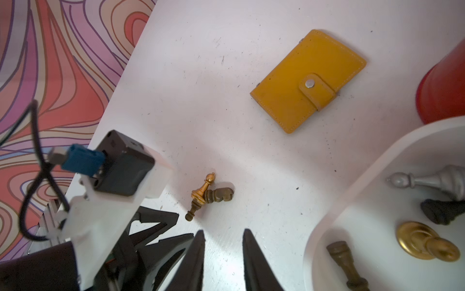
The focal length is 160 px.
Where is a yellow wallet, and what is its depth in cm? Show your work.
Pixel: (302, 84)
Edge pixels: (285, 57), (330, 101)
Apparent span = sqrt((330 - 285)^2 + (101 - 57)^2) = 63 px
True span ≈ 7.9 cm
Depth = focal length * true span / apparent span = 160 * 7.9 / 63 = 20.1 cm
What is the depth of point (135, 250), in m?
0.139
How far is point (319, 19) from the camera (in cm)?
22.3
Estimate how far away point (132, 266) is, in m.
0.128
